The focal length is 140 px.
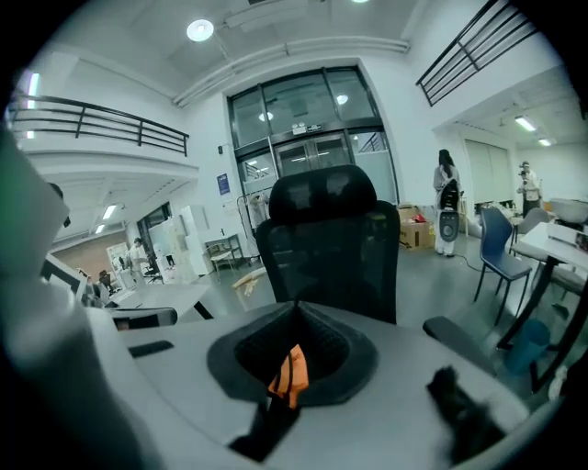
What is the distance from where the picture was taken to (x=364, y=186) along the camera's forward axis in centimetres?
38.4

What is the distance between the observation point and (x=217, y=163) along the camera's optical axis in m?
2.699

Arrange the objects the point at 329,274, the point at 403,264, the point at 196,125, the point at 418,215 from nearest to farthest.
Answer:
the point at 329,274
the point at 403,264
the point at 418,215
the point at 196,125

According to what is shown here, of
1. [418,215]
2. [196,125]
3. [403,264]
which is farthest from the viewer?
[196,125]

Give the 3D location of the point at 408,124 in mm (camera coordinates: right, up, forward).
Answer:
(2279, 2320, 1954)

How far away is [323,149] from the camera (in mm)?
2647

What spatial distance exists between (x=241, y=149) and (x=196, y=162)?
1203 millimetres

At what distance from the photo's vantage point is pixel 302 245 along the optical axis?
47.0cm

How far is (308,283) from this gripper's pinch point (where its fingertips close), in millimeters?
377

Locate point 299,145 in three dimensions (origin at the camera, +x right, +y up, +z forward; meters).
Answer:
(0.024, 1.947, 2.683)

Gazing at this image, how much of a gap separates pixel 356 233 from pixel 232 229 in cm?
310.3

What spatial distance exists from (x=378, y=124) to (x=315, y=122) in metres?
1.402

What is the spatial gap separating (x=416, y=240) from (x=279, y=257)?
97.34 inches

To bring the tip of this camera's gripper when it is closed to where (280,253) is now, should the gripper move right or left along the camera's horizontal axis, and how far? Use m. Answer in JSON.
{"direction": "left", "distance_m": 0.057}

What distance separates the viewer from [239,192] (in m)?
2.923

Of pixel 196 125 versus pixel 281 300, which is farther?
pixel 196 125

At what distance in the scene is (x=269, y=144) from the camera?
269.3cm

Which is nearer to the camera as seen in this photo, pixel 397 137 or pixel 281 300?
pixel 281 300

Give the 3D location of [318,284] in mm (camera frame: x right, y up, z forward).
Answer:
(67, -167, 458)

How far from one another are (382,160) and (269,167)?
8.283ft

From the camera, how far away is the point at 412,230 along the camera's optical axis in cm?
189.9

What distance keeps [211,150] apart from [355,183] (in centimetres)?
364.7

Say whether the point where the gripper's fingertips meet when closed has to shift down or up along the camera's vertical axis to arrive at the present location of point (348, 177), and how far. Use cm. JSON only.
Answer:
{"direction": "up", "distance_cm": 23.3}

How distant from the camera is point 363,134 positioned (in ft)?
8.116

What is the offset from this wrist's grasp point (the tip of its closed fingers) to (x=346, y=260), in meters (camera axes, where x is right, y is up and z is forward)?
(0.166, -0.029, 0.335)

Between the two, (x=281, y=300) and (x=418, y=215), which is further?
(x=418, y=215)

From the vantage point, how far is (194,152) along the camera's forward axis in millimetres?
2678
